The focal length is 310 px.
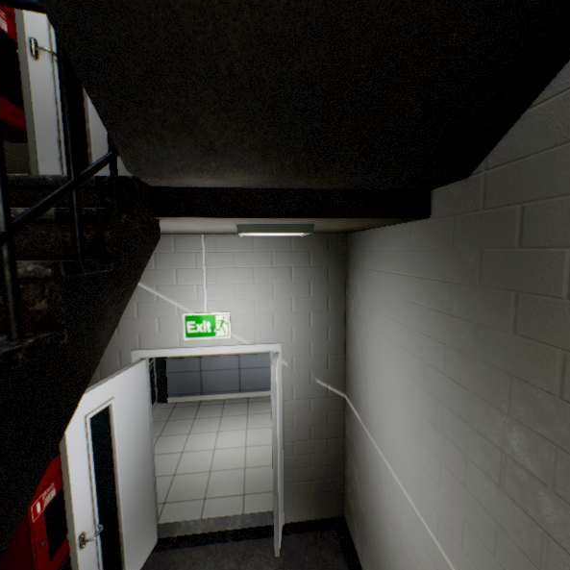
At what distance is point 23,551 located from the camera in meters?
2.39

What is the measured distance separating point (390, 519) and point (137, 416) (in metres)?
2.44

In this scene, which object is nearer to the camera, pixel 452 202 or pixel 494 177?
pixel 494 177

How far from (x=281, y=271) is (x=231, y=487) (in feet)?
10.2

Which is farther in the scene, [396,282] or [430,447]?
[396,282]

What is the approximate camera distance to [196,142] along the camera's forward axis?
116 cm

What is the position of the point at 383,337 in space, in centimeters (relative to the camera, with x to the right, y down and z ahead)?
(78, 42, 243)

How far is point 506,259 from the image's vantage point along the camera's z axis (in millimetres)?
1211

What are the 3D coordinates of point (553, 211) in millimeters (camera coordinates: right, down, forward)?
(902, -246, 1012)

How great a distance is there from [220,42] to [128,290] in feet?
3.00

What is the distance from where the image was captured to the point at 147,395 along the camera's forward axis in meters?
3.23

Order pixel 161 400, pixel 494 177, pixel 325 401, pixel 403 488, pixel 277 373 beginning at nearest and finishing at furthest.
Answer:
pixel 494 177 < pixel 403 488 < pixel 277 373 < pixel 325 401 < pixel 161 400

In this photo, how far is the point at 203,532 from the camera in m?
3.52

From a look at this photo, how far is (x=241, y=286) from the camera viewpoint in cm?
326

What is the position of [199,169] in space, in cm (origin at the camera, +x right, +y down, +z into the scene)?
(-35, -48, 128)

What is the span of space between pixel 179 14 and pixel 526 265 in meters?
1.36

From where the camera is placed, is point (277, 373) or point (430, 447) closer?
point (430, 447)

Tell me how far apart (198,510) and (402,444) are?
9.93 feet

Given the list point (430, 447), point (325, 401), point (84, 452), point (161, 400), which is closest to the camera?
point (430, 447)

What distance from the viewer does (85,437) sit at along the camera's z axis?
2437mm

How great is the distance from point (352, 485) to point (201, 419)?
348cm

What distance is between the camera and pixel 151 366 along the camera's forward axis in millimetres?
6269

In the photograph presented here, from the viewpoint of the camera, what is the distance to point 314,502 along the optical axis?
143 inches
